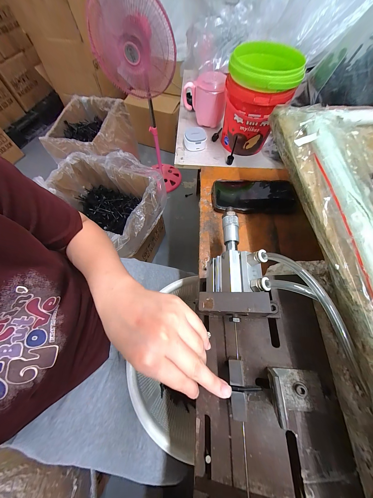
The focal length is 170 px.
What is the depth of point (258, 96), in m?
0.31
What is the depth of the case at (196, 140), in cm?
42.0
